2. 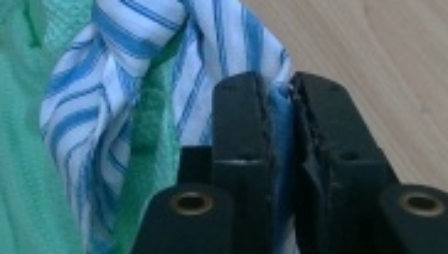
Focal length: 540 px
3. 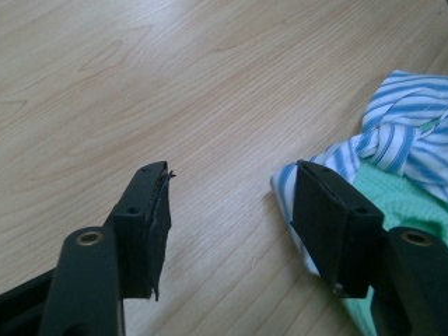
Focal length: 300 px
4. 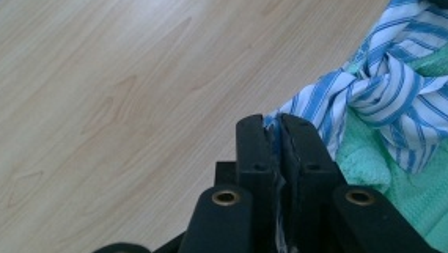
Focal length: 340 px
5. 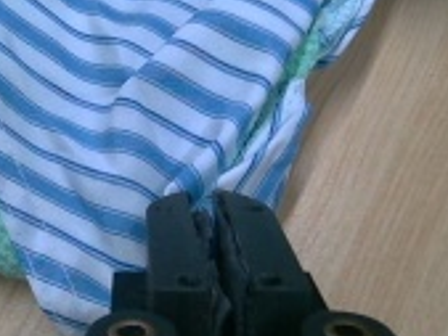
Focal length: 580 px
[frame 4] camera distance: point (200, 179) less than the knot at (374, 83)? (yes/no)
No

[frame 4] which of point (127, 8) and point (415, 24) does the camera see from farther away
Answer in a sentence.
Point (127, 8) is further.

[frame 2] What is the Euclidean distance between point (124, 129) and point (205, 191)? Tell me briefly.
3.7 centimeters or so.

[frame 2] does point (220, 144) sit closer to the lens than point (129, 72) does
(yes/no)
Yes

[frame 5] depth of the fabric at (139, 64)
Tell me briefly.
Close to 14.1 centimeters.

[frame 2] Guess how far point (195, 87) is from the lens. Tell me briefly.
About 9.6 centimeters.

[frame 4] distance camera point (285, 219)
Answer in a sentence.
I'd estimate 8.4 centimeters.

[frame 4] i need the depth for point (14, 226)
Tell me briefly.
Maybe 23.6 centimeters.

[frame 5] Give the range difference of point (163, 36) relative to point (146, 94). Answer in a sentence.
I'd say 2.5 centimeters.

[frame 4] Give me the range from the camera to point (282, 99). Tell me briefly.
Estimated at 24.8 centimeters.

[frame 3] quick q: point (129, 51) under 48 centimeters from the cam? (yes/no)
Yes

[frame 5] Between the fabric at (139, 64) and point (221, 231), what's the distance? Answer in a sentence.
The distance is about 6.1 centimeters.

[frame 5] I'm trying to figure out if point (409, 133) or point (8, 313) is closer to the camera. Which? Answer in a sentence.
The nearer one is point (8, 313).

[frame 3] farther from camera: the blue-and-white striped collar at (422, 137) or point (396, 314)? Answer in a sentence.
The blue-and-white striped collar at (422, 137) is more distant.

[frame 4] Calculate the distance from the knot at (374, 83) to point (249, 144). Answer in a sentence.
The distance is about 4.2 centimeters.

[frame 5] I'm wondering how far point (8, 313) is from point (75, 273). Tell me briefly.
Best guess: 3.0 centimeters.

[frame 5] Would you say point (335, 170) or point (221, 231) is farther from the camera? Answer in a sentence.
That's point (335, 170).

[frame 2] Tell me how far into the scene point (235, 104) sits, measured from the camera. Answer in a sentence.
The depth is 8.4 centimeters.

